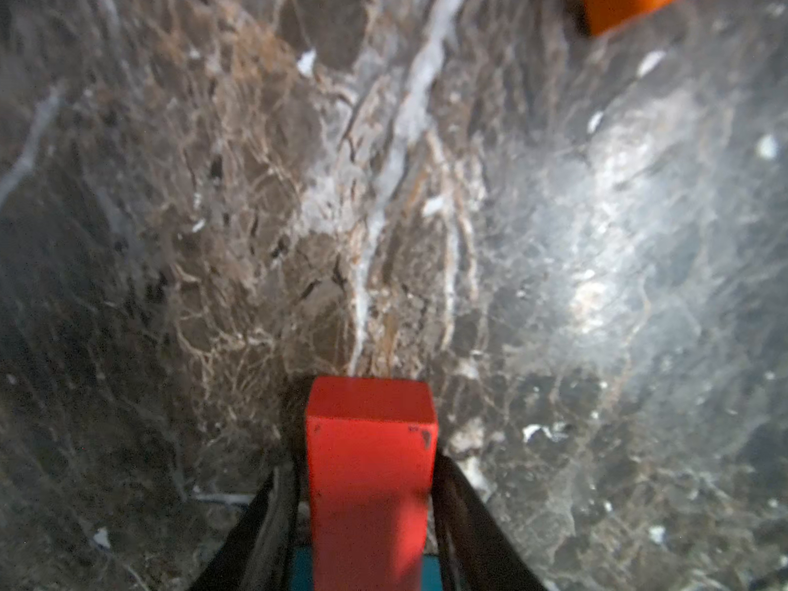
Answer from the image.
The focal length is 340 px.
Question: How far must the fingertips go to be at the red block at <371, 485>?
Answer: The gap is 0.017 m.

